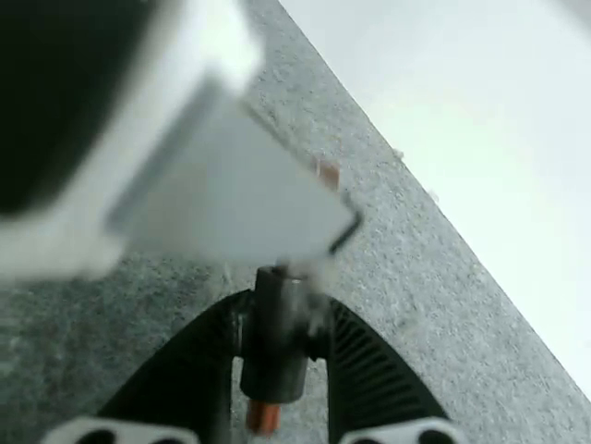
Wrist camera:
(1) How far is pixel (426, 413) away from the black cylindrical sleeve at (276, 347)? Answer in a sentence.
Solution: The distance is about 48mm.
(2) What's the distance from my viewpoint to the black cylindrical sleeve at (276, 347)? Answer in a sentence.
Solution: It's about 115mm away.
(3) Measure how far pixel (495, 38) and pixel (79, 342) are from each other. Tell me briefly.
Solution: Around 419mm.
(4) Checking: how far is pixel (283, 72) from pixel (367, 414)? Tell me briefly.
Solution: Around 391mm.
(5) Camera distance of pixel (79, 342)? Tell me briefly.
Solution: Looks like 160mm.
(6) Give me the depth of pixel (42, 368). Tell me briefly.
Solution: Maybe 147mm.
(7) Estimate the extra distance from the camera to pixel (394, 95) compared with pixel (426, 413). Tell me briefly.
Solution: Around 390mm, I think.
